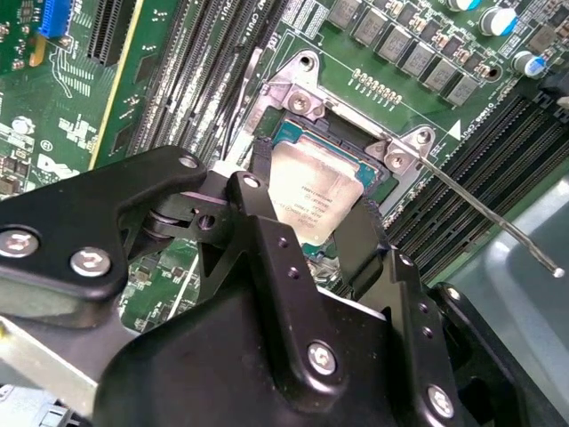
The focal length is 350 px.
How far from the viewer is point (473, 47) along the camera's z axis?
125mm

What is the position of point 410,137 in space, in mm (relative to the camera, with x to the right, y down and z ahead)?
(52, -30, 143)

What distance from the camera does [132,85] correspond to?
0.12 m

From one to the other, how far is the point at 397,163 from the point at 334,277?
0.229 ft

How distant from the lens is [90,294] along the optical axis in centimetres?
5.7

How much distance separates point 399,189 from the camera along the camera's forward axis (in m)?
0.15

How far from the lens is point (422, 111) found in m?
0.14

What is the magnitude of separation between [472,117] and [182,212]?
4.58 inches

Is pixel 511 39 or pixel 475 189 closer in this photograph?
pixel 511 39

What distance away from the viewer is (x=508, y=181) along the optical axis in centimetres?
14.8

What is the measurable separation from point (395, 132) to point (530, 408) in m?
0.10

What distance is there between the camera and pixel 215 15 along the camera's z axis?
123 millimetres

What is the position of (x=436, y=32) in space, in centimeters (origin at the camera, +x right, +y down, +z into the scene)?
(5.4, -6.3, 12.3)

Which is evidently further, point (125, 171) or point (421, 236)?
point (421, 236)

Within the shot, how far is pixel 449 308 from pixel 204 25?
126 mm

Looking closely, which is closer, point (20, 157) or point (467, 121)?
point (467, 121)

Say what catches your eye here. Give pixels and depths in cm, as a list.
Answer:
- lever [484,212]: 10.6 cm
- socket [345,134]: 14.4 cm

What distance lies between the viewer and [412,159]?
0.14 meters
